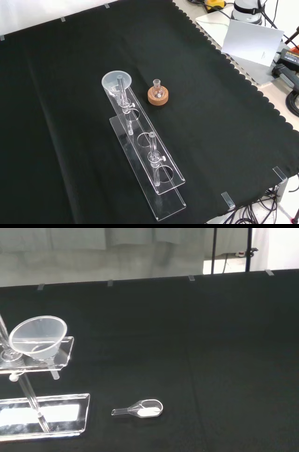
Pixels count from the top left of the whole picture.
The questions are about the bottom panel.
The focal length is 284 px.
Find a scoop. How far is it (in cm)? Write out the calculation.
Location: (140, 409)
Endpoints: (112, 412), (163, 407)
Span in the image = √((163 − 112)² + (412 − 407)²) = 51 px
Real span ≈ 10.7 cm
Depth = focal length × real span ÷ span in the image = 284 × 10.7 ÷ 51 = 59.6 cm
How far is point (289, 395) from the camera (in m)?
0.620
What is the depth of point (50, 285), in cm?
103.1
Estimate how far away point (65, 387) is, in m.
0.658
